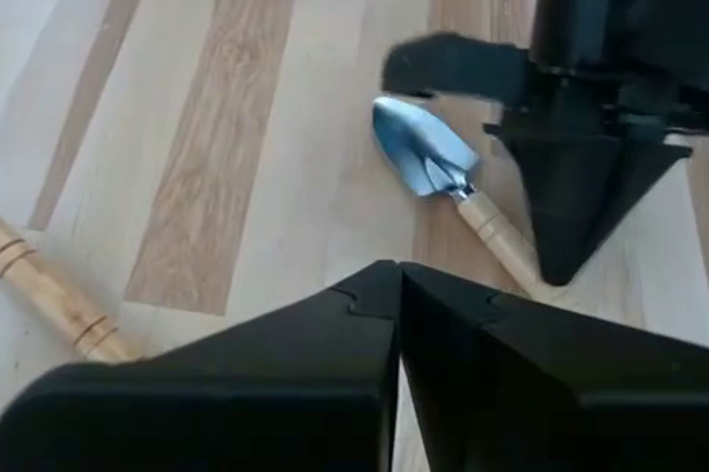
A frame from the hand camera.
Suppose this photo were printed on window glass so it reads correctly from indoors. Seen from indoors, is the silver trowel blade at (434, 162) to the right or left of the wooden handle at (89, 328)?
right
To put the wooden handle at the image centre by sliding the object itself, should it move left or right?
right
Cutting away the image from the top down, is the wooden handle gone before the silver trowel blade?
no
